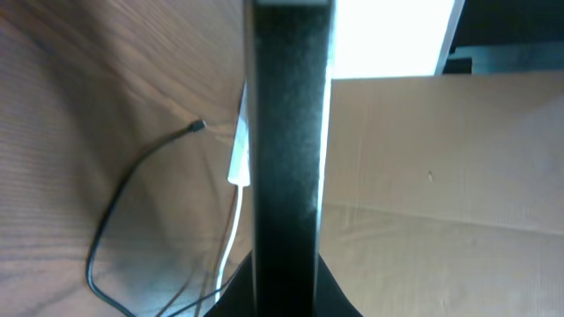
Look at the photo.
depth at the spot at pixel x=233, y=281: 68 millimetres
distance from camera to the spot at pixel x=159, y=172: 358 millimetres
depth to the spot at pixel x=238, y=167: 504 millimetres
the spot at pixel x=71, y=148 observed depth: 258 millimetres
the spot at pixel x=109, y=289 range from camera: 307 millimetres
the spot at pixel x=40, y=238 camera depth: 241 millimetres
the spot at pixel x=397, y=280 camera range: 764 millimetres
